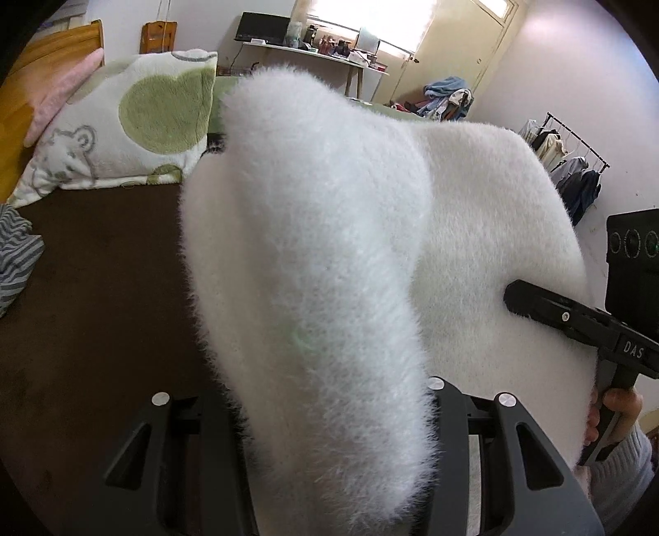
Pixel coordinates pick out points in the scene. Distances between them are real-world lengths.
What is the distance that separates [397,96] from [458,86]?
1.944ft

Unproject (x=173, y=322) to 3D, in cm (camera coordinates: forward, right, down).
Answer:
(29.4, -21.5, 6.6)

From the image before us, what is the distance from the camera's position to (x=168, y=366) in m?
0.26

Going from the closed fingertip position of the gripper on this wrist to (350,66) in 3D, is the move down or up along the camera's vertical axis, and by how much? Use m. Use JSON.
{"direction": "up", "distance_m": 1.651}

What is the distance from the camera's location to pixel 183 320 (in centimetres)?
30.1

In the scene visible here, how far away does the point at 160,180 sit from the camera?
43.5cm

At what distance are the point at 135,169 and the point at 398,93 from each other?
88.57 inches

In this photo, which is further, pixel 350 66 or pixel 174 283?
pixel 350 66

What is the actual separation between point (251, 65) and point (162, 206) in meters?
1.58

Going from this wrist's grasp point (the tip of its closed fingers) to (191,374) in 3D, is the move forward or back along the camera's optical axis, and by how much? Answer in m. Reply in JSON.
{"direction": "forward", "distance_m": 0.132}

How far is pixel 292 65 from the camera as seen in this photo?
1415 millimetres

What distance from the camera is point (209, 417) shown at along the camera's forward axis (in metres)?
0.07

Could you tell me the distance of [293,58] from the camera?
1368mm

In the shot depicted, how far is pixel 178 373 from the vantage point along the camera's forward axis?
0.840 feet

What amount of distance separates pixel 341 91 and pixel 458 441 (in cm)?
225.1

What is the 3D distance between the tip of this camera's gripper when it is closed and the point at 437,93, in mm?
2263

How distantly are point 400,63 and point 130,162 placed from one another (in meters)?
2.21

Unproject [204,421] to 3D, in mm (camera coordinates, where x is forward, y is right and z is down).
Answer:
(64, -40, 47)

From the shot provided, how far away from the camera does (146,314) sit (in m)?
0.28

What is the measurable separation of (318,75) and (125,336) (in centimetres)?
207.9

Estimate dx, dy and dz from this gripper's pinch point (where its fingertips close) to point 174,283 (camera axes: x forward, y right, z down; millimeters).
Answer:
(198, -233, -20)

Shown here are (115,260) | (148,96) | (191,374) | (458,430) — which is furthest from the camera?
(148,96)

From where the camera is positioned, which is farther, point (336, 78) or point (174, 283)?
point (336, 78)

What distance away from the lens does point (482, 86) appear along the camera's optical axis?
1.70 metres

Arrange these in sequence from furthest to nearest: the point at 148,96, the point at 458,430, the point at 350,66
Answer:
the point at 350,66, the point at 148,96, the point at 458,430

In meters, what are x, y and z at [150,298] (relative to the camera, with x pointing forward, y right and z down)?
(0.300, -0.262, 0.035)

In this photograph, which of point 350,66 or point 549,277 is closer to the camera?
point 549,277
